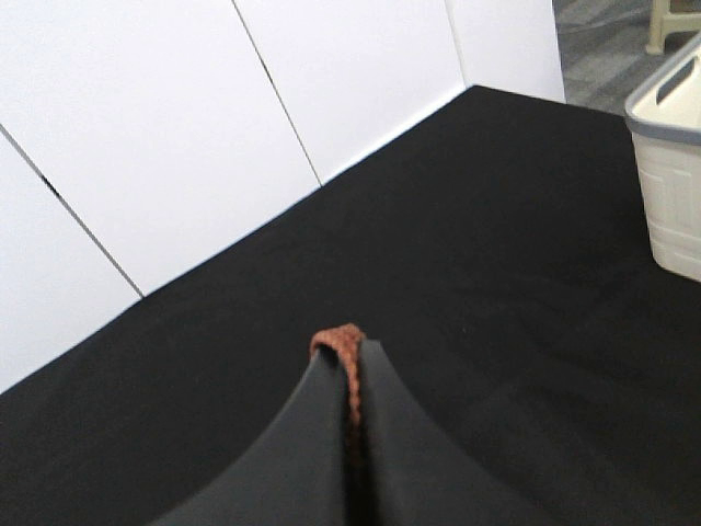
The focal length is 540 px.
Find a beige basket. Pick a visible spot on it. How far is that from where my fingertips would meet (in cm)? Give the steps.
Where the fingertips would meet: pixel (347, 381), depth ≈ 12.1 cm
Beige basket: pixel (668, 164), depth ≈ 55.2 cm
Forward = object depth − fingertip depth = 55.2 − 12.1 = 43.1 cm
Right of the fingertips ≈ 32.4 cm
Down from the fingertips ≈ -10.7 cm
Straight-line distance = √(forward² + right² + down²) = √(43.1² + 32.4² + (-10.7)²) = 55.0 cm
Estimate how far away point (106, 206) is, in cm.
90.5
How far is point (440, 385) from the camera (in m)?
0.630
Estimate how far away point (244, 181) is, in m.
1.011
